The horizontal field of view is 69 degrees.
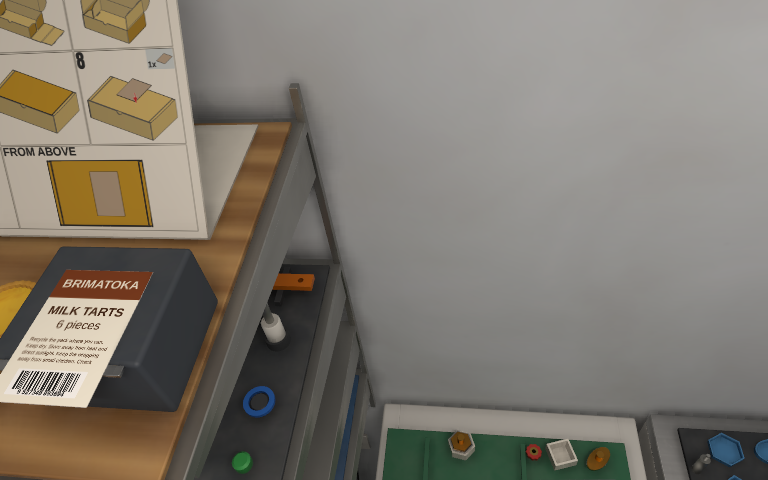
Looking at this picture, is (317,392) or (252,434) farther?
(317,392)

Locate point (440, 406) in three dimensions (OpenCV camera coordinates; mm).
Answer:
(129, 379, 1266)

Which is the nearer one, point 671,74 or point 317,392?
point 671,74

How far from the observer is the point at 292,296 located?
86.2 centimetres

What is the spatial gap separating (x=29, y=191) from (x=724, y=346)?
3.523 feet

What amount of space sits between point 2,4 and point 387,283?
2.088 ft

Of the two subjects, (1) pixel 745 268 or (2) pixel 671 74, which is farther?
(1) pixel 745 268

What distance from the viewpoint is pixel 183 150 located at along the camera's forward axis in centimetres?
53.6

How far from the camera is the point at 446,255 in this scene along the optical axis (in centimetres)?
88.1

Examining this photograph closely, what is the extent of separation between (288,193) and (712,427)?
1.038m

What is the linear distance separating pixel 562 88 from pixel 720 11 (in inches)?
6.49

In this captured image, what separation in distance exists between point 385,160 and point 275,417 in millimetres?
370

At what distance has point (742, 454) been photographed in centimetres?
109.3

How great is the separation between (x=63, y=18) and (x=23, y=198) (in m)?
0.191

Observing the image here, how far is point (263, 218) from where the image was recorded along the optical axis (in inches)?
23.28

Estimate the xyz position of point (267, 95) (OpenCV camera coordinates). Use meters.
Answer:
(-0.145, -0.180, 0.692)

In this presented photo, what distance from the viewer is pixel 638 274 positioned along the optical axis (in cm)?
86.4

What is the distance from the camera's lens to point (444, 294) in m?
0.957

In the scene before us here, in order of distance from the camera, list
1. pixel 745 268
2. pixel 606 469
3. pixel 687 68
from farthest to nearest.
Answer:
pixel 606 469 → pixel 745 268 → pixel 687 68

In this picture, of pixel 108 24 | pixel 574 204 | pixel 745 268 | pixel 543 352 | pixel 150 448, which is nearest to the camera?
pixel 150 448

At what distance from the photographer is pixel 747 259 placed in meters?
0.813

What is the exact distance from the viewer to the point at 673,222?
77.5 cm

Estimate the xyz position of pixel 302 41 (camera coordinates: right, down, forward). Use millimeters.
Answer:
(-93, -226, 632)
